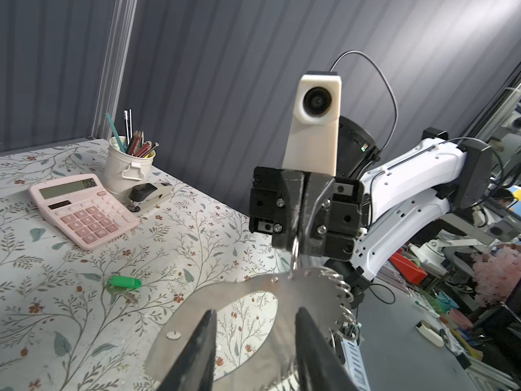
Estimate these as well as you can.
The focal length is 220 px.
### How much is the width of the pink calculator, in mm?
148

